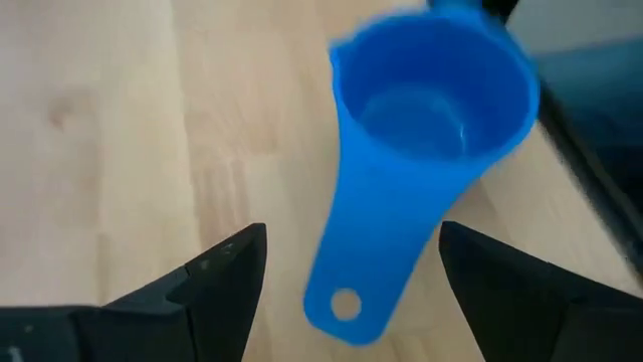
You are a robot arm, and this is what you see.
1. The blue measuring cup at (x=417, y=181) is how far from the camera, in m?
Approximately 0.111 m
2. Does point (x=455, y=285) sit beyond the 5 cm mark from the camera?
Yes
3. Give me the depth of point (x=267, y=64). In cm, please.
Approximately 19.5 cm
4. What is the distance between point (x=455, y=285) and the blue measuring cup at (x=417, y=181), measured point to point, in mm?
Approximately 35 mm
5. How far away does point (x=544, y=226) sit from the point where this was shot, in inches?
Approximately 5.9 in
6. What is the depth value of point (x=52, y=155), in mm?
Approximately 174 mm
